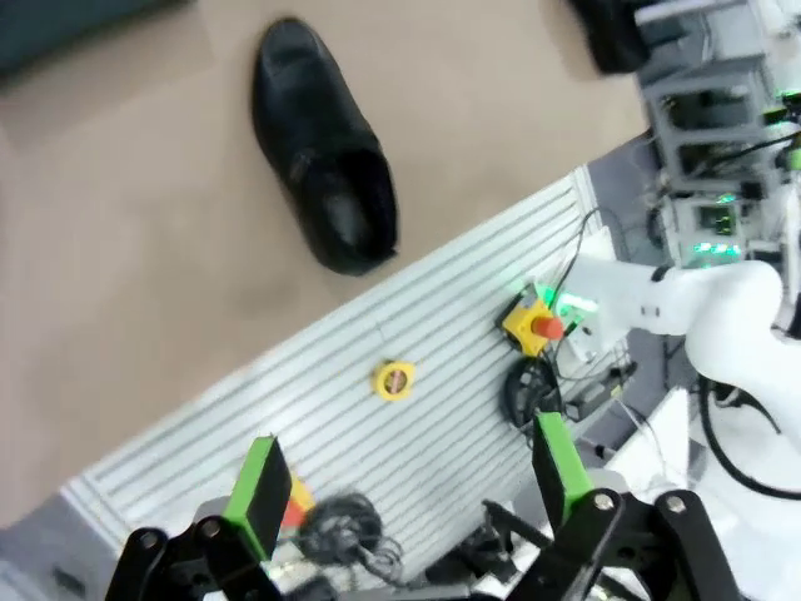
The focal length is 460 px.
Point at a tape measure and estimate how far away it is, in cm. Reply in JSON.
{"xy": [393, 376], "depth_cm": 67.9}
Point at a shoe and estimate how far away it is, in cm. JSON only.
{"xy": [318, 140], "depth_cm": 36.8}
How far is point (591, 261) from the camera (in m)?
0.804
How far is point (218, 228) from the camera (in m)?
0.410
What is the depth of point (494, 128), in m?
0.552
